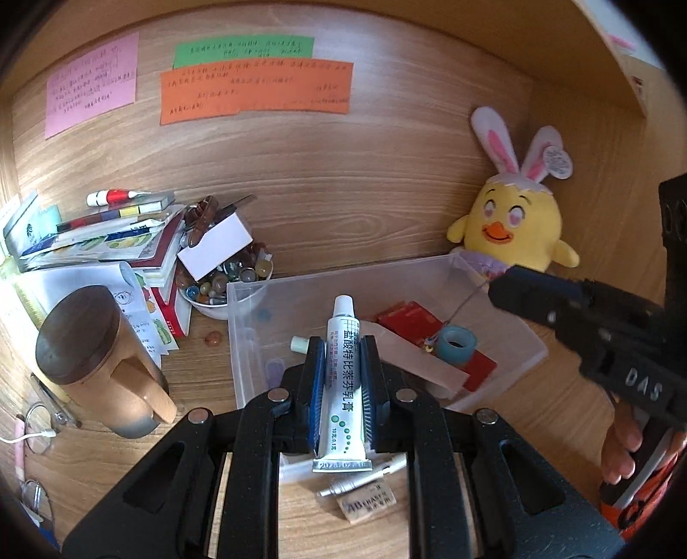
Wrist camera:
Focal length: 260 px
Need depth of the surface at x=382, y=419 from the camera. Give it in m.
0.072 metres

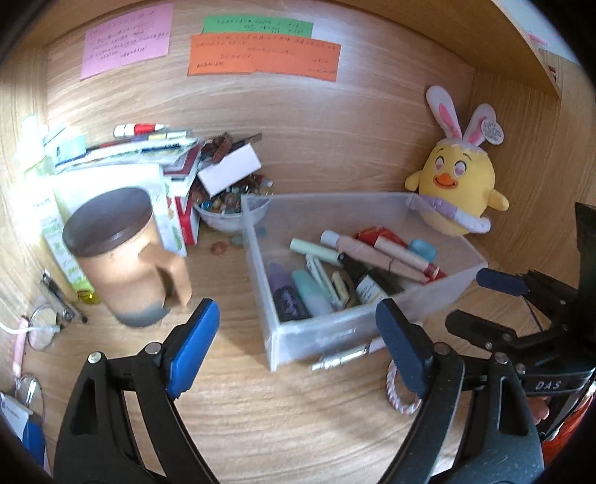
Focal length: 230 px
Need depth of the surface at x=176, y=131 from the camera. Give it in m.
0.235 metres

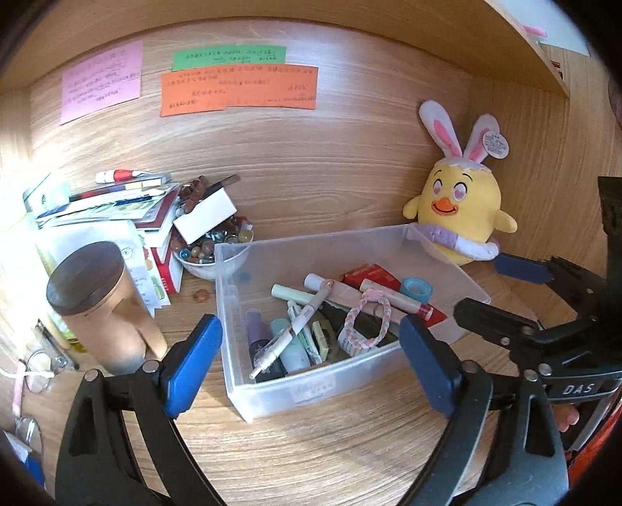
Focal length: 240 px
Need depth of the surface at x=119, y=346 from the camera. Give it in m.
0.145 metres

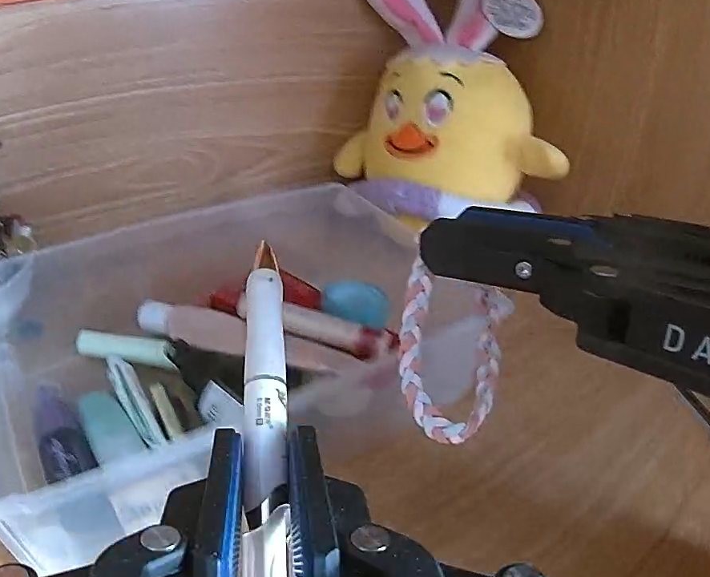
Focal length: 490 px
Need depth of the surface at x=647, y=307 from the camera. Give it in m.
0.090 metres

